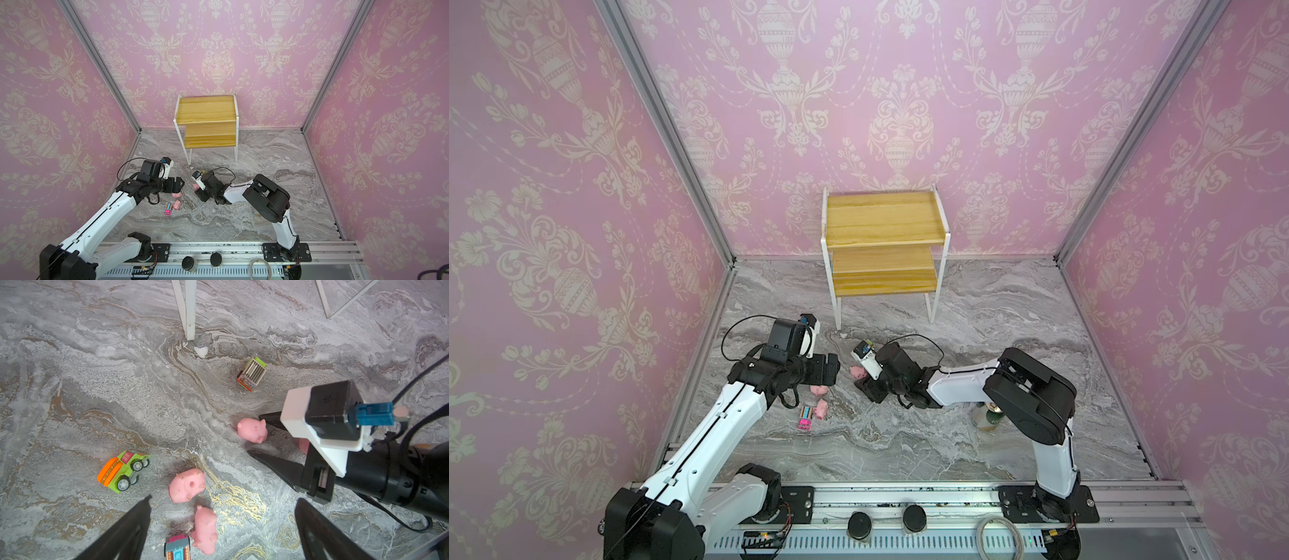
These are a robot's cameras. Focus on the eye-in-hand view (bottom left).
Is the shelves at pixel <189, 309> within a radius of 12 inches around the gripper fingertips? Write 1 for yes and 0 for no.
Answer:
1
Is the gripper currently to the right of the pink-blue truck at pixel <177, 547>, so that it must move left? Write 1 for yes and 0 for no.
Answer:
1
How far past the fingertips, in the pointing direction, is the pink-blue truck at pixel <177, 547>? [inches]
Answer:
1.3 inches
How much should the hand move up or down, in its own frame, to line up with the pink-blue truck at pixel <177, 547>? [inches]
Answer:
Down 4.4 inches
